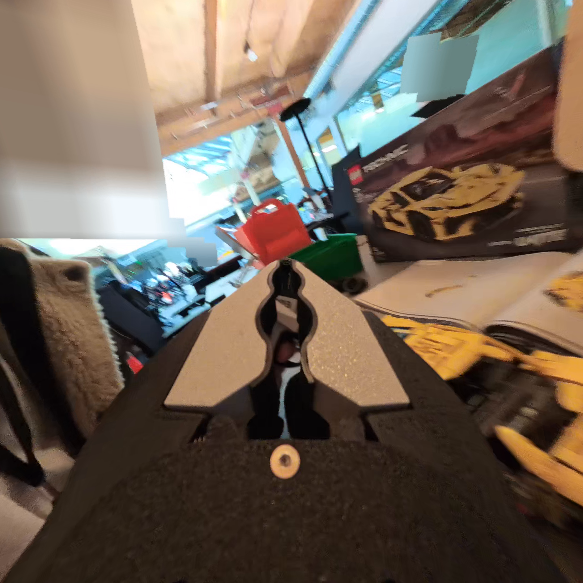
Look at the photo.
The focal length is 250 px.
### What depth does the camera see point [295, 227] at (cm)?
122

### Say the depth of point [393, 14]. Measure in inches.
135

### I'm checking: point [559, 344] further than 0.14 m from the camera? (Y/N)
Y

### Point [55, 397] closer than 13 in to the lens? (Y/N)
Y

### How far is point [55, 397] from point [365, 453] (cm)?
29

